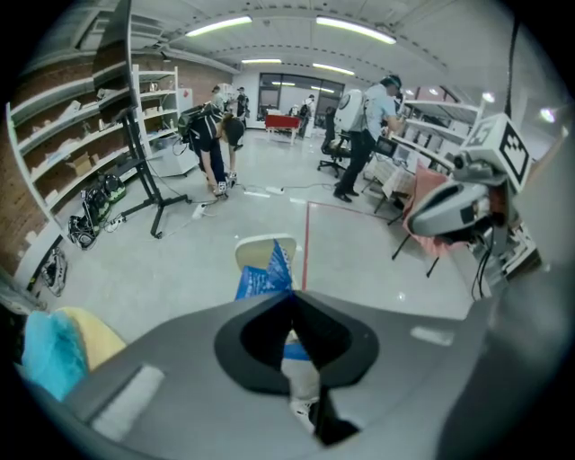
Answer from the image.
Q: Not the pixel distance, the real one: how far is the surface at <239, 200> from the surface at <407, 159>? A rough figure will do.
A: Somewhere around 2.1 m.
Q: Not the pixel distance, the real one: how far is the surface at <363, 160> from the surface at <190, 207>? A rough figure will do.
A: 2.0 m or so.
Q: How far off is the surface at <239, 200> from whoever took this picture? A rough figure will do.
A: Roughly 1.4 m.
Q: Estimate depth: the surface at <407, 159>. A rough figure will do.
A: 1.2 m, roughly.
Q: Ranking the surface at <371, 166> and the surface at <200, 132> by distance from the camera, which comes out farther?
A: The surface at <371, 166>.
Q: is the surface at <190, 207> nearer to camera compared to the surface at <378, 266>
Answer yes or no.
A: no
